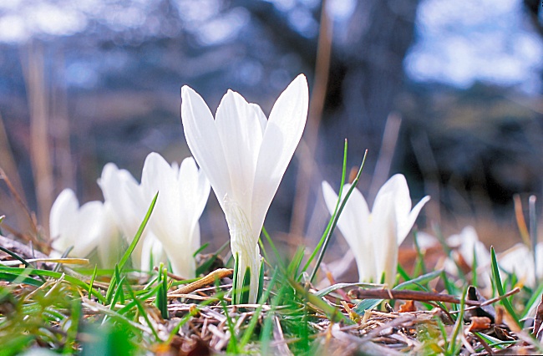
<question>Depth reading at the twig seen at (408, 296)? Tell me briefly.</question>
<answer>Roughly 9.7 in.</answer>
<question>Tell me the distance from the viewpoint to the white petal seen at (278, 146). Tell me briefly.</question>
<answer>9.5 in from the camera.</answer>
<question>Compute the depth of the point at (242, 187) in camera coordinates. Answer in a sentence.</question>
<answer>It's roughly 9.7 in from the lens.</answer>
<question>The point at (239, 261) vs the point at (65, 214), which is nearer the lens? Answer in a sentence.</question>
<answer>The point at (239, 261) is nearer the lens.</answer>
